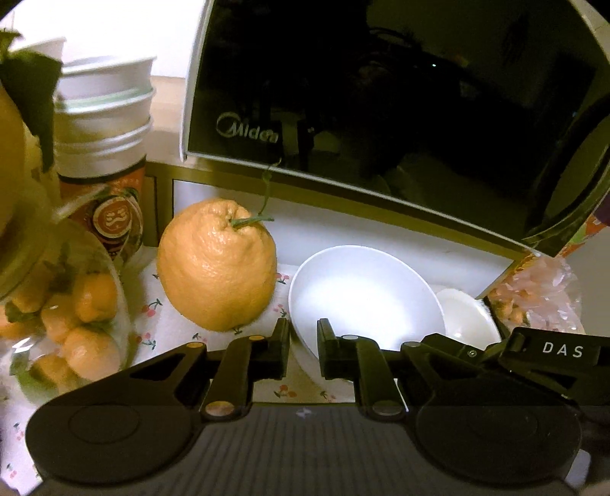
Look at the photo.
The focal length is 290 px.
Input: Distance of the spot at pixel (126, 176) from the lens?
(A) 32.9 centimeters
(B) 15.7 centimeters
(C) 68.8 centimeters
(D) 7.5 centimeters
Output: B
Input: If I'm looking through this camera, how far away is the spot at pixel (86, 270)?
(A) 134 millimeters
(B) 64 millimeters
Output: A
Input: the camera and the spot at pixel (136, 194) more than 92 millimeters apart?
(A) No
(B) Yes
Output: B
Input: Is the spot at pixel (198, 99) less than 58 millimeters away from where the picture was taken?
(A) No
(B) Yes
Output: A
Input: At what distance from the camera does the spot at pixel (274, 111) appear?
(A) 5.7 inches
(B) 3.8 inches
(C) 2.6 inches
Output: A
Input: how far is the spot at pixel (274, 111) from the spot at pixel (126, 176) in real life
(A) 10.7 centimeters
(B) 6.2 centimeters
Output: A
